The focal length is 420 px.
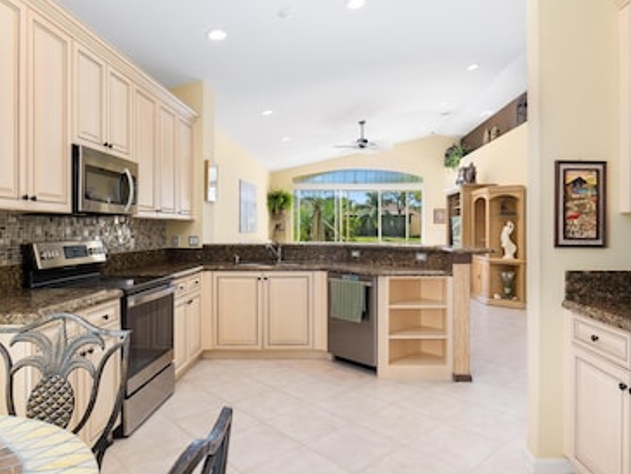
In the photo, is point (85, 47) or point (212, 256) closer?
point (85, 47)

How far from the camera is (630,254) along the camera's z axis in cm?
198

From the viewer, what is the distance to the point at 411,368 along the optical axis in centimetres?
347

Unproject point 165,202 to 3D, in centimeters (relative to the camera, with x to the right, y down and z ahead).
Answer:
(-131, -32, 384)

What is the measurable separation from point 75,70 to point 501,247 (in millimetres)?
6288

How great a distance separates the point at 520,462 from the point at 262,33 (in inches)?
136

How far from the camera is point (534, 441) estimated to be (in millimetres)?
2092

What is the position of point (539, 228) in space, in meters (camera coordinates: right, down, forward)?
(1.12, -0.05, 2.01)

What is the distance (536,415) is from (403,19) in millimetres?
3261

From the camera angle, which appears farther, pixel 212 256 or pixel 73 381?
pixel 212 256

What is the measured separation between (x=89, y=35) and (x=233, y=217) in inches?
202

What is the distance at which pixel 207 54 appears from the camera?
3.73m

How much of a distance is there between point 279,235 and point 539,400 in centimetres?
973

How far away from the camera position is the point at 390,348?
358 cm

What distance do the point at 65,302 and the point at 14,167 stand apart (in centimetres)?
72

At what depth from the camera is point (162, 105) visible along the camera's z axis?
148 inches

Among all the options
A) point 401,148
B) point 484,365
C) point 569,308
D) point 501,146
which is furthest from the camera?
point 401,148

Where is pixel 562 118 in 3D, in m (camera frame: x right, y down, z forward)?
(1.23, -0.59, 1.99)

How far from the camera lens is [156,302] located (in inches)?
116

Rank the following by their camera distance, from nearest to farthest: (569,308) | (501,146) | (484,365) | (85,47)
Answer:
(569,308) → (85,47) → (484,365) → (501,146)

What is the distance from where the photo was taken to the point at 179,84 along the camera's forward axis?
436 centimetres

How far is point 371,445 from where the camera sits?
2.42 m

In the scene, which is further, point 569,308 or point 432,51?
point 432,51
